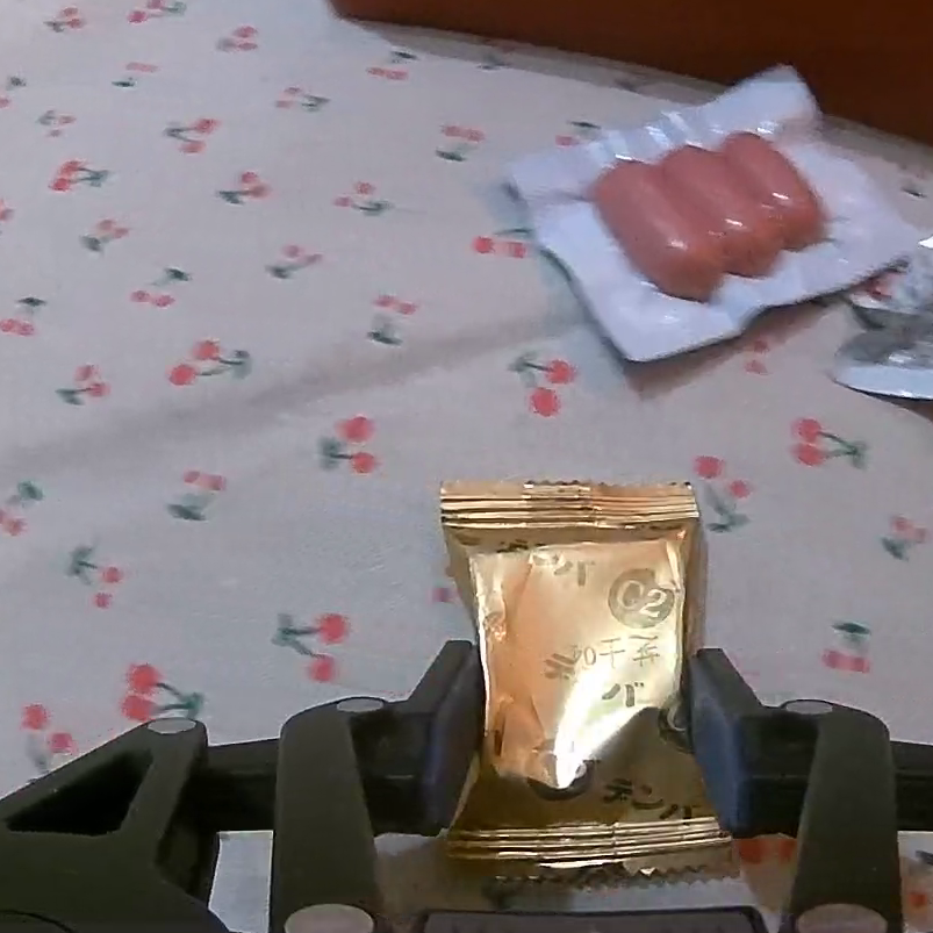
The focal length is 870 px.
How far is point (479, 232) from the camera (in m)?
0.208
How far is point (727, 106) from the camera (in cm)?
22.8
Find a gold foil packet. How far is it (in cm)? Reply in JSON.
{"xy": [582, 580], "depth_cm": 15.7}
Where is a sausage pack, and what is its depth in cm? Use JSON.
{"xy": [640, 213], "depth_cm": 20.1}
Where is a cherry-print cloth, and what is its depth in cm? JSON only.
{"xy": [150, 281], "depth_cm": 19.1}
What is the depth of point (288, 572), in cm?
16.9
